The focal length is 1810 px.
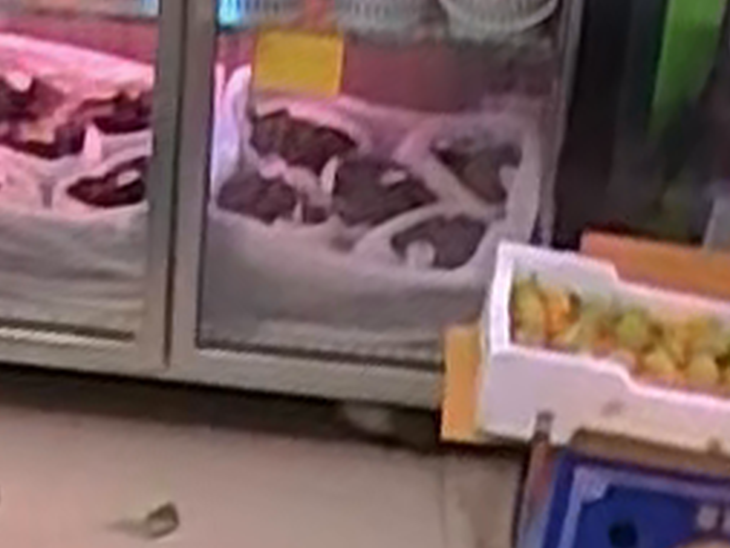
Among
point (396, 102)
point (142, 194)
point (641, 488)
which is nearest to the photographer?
point (641, 488)

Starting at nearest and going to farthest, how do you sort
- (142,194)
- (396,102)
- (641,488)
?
(641,488)
(396,102)
(142,194)

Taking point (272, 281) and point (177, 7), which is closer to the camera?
point (177, 7)

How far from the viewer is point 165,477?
240.3 centimetres

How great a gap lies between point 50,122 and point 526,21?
59.4 centimetres

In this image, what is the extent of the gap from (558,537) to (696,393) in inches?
9.54

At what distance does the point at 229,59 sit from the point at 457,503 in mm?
647

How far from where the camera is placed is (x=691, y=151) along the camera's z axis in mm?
2295

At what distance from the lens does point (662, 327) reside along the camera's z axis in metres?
1.928

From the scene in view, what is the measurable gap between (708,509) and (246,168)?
685 mm

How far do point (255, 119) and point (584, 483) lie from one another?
1.901 feet

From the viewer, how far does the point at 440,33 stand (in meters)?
1.951

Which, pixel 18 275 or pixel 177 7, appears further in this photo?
pixel 18 275

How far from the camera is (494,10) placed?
1.905 m

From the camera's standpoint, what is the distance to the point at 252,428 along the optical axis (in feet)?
8.068

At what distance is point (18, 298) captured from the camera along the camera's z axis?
2437mm

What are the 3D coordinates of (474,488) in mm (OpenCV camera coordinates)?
(135, 266, 2278)

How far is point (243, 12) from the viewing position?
189.8cm

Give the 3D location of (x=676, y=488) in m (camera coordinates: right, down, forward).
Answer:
(0.308, 0.213, 1.842)

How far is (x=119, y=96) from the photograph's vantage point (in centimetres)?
209.7

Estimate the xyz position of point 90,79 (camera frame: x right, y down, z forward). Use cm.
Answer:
(-31.5, -22.4, 206.4)

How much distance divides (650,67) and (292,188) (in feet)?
1.525

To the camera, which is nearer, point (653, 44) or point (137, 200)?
point (653, 44)
